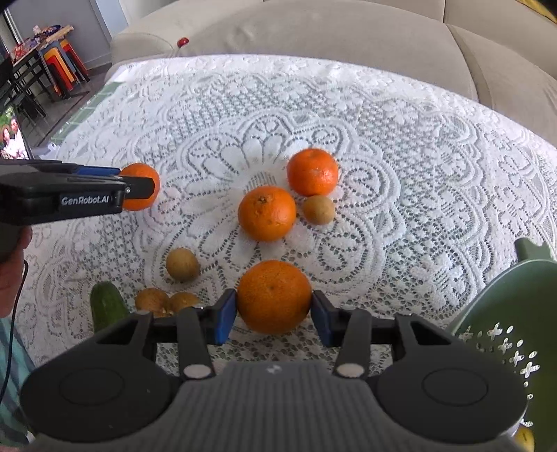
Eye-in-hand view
What's the distance from my viewpoint to the spot at pixel [323, 279] in inches? Reply in plain English. Answer: I'd estimate 7.6 in.
What's the distance from my viewpoint to the spot at pixel [240, 66] in inches? Reply in plain English. Answer: I'd estimate 14.8 in.
What's the distance from my viewpoint to the spot at pixel [183, 290] in inches? Reply in plain English. Answer: I'd estimate 7.9 in.
What's the distance from my viewpoint to the spot at pixel [255, 32] in inches? Reply in plain English. Answer: I'd estimate 18.2 in.
What's the distance from my viewpoint to the spot at pixel [204, 388] in inches? Reply in plain English. Answer: I'd estimate 1.8 in.
